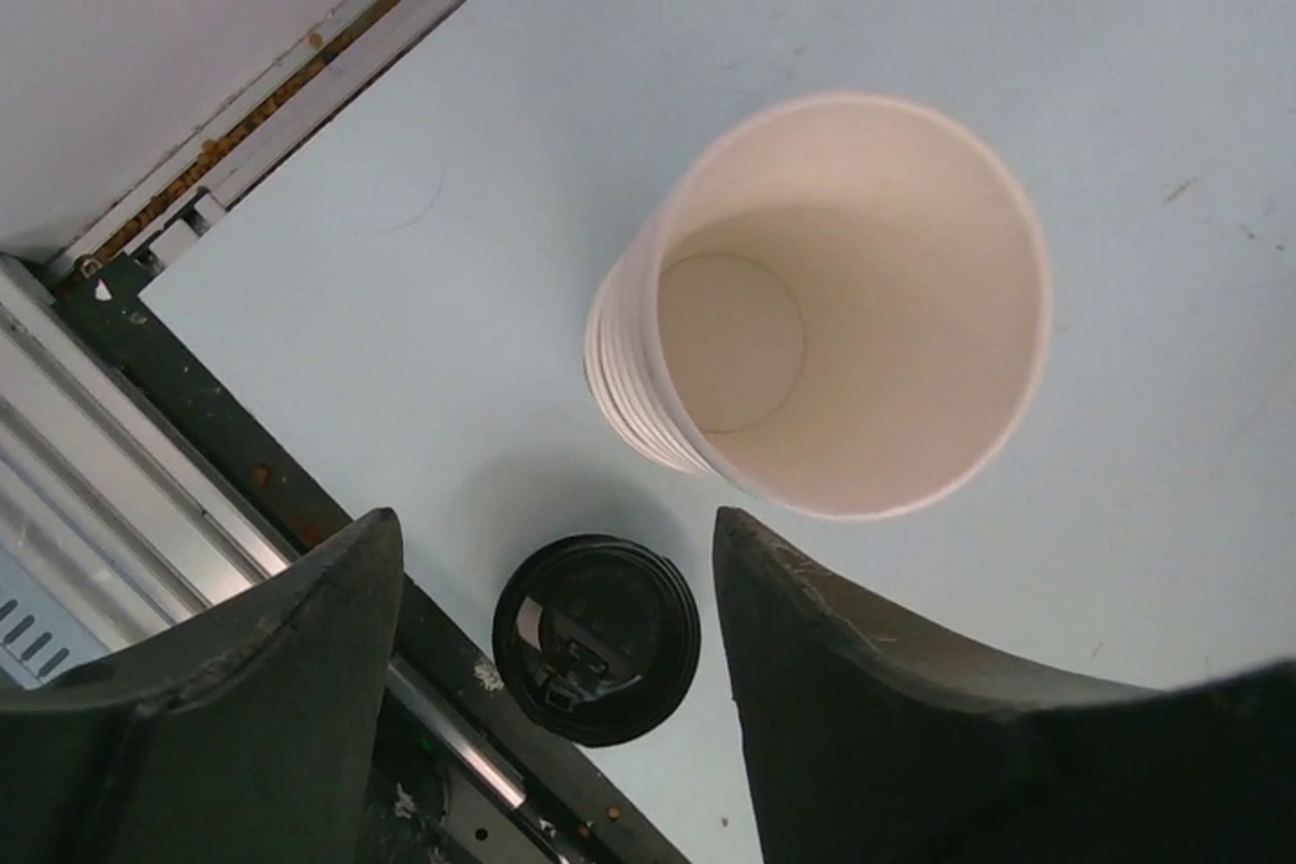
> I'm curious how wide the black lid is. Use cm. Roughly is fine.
10 cm
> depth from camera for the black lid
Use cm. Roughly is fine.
36 cm
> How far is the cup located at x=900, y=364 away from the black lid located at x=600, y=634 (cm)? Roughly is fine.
20 cm
